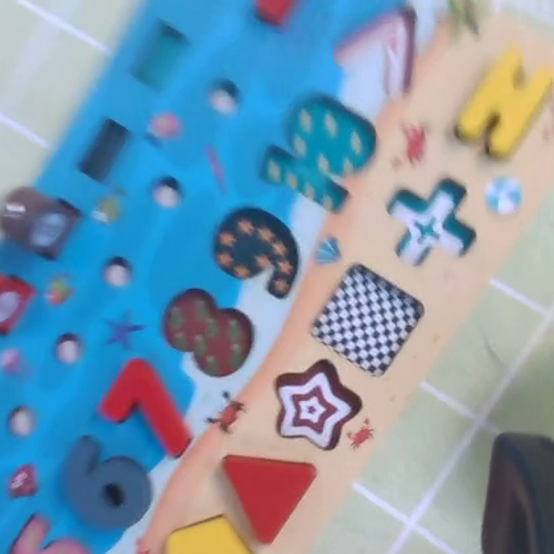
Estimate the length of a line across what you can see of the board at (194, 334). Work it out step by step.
True span ≈ 17.4 cm
Edges: (0, 203), (369, 451)
Span in pixels = √((369 − 0)² + (451 − 203)²) = 445 px
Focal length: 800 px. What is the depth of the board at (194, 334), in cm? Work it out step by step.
Distance from the camera = focal length × true span ÷ span in pixels = 800 × 17.4 ÷ 445 = 31.3 cm
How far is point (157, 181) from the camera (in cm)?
33.9
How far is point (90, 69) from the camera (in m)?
0.353
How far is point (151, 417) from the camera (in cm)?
32.5
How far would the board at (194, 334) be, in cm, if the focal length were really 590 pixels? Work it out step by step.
Distance from the camera = focal length × true span ÷ span in pixels = 590 × 17.4 ÷ 445 = 23.1 cm
